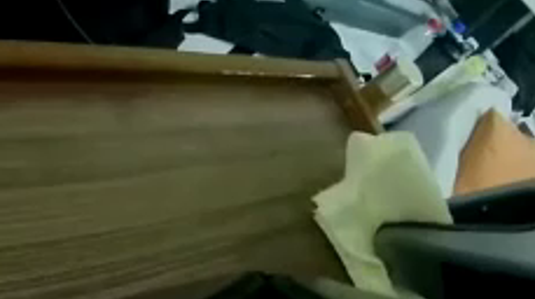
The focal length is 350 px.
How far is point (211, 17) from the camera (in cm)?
66.3
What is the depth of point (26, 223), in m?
0.106
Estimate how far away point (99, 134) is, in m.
0.137
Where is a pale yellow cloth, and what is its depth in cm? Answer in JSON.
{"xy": [386, 185], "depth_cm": 16.5}
